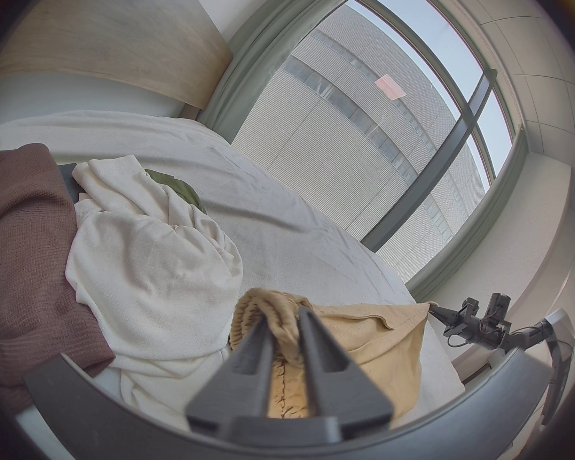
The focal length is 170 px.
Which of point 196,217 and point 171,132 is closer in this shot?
point 196,217

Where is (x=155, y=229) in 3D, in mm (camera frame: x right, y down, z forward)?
(-116, 0, 122)

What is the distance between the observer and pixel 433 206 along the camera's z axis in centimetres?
117.7

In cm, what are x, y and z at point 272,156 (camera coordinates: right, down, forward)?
(-10.3, -50.5, 107.0)

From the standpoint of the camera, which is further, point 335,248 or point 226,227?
point 335,248

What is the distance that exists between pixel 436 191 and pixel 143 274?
177.8 centimetres

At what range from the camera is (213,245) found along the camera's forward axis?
0.544 ft

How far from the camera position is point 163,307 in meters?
0.10

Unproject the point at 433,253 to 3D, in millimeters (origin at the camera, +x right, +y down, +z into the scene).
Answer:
(1537, 260, 1389)

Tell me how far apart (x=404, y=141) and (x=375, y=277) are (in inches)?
43.26

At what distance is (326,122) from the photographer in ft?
3.25

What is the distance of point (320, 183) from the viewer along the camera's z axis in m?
1.17

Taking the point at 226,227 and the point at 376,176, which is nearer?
the point at 226,227

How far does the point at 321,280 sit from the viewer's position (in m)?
0.37

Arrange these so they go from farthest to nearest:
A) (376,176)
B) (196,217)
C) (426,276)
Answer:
(426,276) → (376,176) → (196,217)

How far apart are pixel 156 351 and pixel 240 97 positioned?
109.1 centimetres

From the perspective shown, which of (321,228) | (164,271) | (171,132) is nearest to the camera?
(164,271)

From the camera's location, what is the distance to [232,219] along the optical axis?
0.33 meters

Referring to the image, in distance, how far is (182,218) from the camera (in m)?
0.17

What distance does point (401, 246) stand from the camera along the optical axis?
134.3cm

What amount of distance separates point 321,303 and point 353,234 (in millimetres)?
1194

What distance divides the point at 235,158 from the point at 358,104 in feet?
3.11
